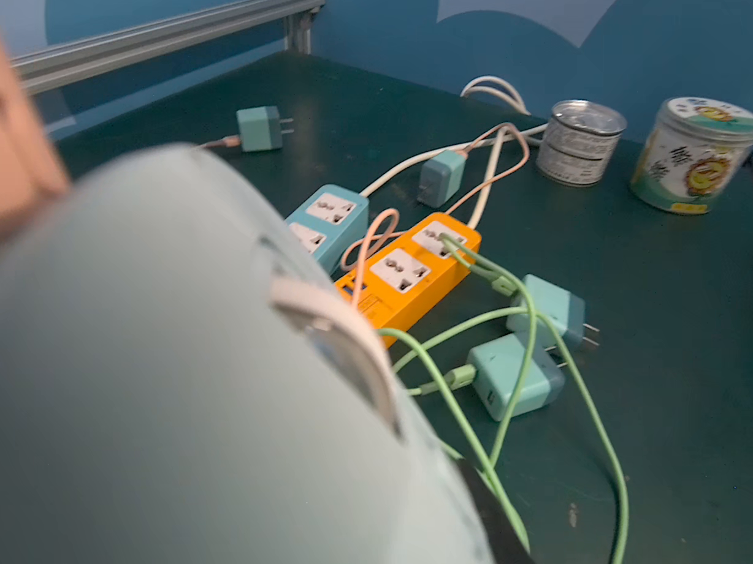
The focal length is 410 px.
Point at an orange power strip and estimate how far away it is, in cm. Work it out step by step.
Position in the image: (414, 271)
Edge pixels: (391, 242), (442, 297)
Size in pixels = √((442 − 391)² + (297 − 242)²) = 75 px
Physical size ≈ 5.3 cm
Depth = focal length × physical size / size in pixels = 410 × 5.3 / 75 = 29.0 cm
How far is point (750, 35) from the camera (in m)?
0.464
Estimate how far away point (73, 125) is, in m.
0.476
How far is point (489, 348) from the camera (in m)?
0.255
